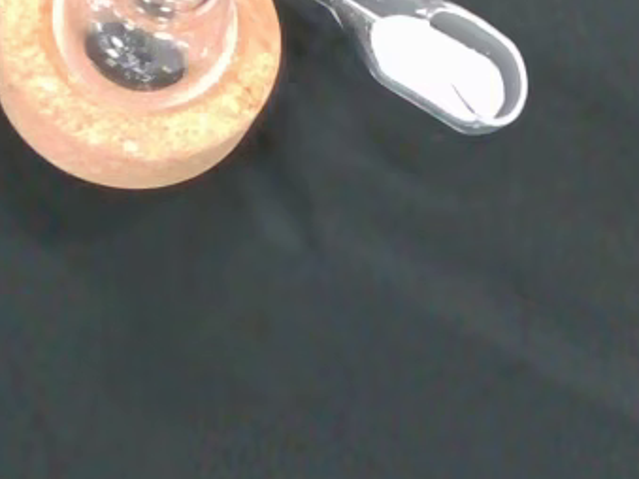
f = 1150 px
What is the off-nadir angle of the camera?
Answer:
23 deg
